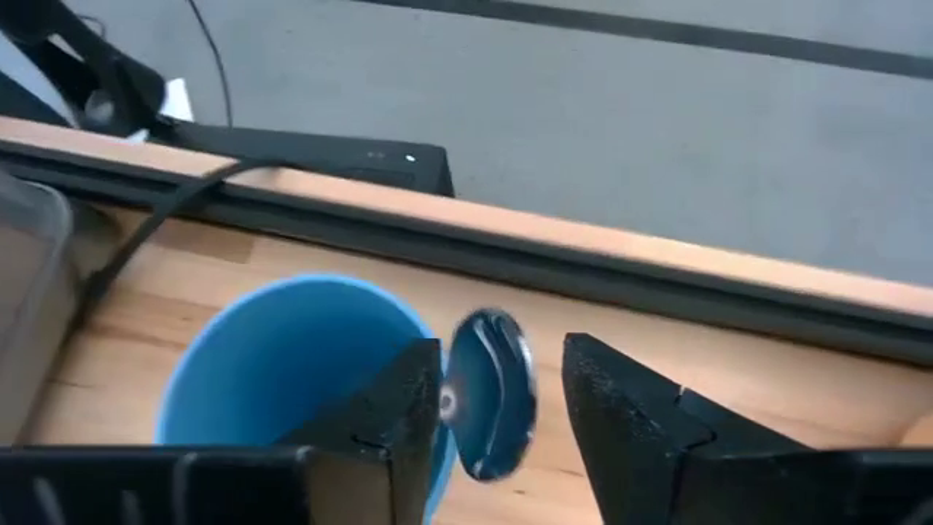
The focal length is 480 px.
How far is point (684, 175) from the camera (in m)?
1.208
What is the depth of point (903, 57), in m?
1.294
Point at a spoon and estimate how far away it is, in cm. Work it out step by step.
Location: (489, 391)
Edges: (489, 308), (489, 480)
Size in pixels = 480 − 308 = 172 px
True size ≈ 4.9 cm
Distance from the camera = focal length × true size / size in pixels = 480 × 4.9 / 172 = 13.7 cm
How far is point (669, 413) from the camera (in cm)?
6.6
